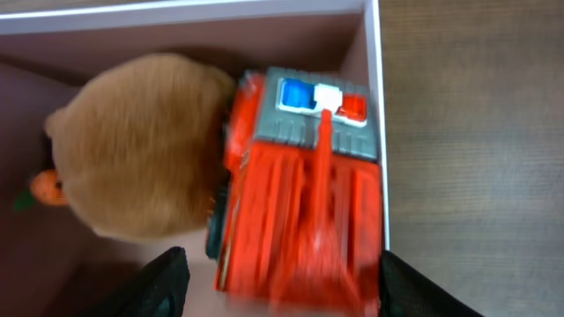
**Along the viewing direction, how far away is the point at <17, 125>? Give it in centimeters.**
about 15.7 cm

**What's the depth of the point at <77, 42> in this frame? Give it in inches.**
about 5.2 in

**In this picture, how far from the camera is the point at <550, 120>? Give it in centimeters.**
about 18.3 cm

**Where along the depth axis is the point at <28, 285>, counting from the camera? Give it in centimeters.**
about 16.5 cm

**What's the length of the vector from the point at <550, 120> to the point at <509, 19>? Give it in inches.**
about 2.8 in

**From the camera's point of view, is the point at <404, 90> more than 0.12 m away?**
yep

